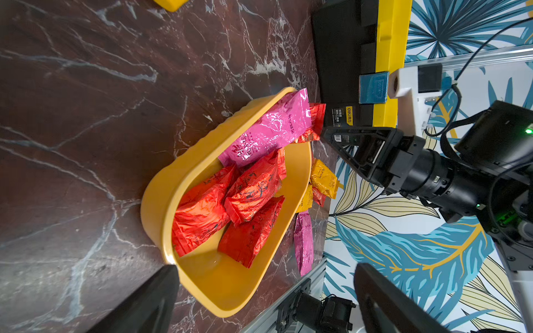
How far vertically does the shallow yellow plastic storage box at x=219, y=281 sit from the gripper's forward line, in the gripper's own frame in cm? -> down 12.0
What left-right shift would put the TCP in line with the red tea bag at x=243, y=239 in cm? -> left 2.8
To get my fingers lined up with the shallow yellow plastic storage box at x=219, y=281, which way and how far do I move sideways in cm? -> left 5.3
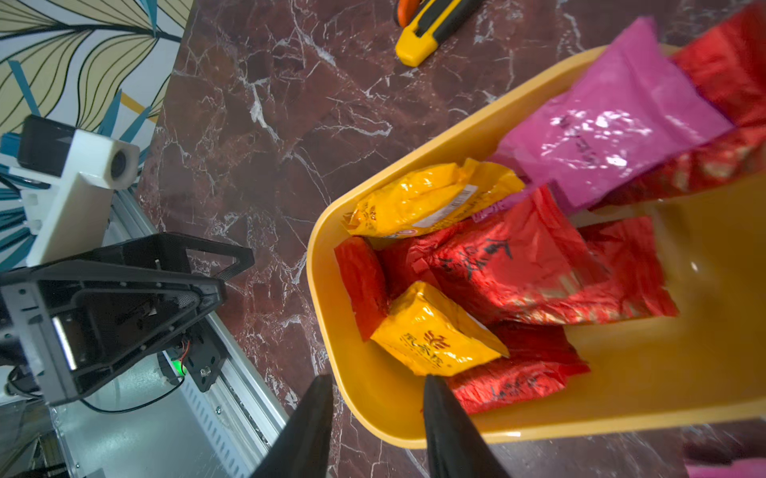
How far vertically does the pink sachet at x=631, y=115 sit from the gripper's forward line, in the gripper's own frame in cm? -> up 7.9
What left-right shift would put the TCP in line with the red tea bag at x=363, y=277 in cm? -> left 0.9
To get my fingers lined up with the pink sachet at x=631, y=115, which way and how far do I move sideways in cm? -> right 10.8
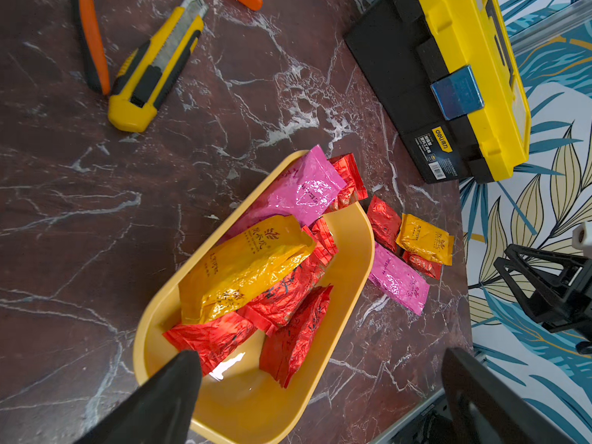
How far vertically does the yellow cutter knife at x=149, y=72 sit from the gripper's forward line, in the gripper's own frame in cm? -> up 9.0
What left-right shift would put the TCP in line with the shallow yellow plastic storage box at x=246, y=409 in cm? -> left 7.0
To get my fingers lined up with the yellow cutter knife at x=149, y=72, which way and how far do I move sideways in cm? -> left 14.8
